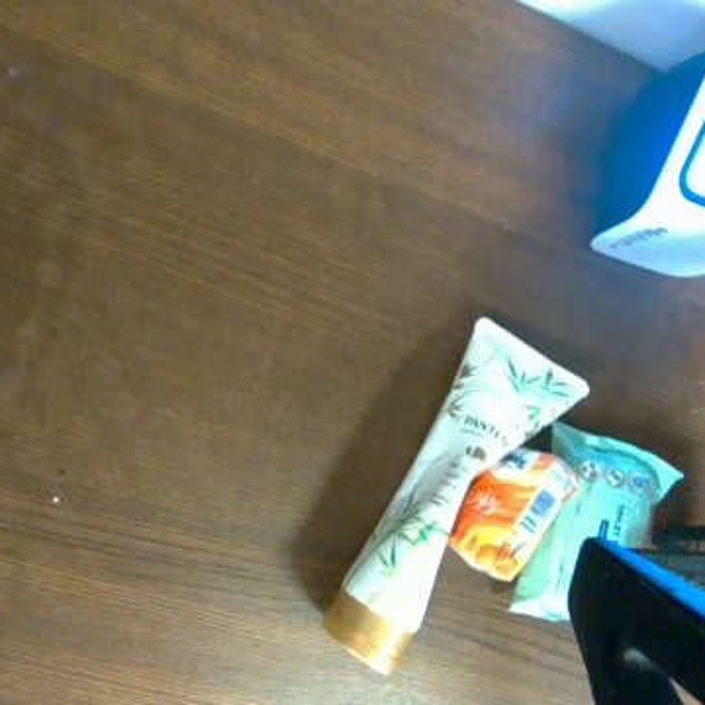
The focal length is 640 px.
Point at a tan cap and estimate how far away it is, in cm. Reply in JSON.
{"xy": [371, 637], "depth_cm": 35.2}
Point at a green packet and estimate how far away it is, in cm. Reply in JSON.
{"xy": [627, 478], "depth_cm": 38.2}
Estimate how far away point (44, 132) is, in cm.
36.2
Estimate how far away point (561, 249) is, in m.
0.428
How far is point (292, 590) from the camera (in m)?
0.388
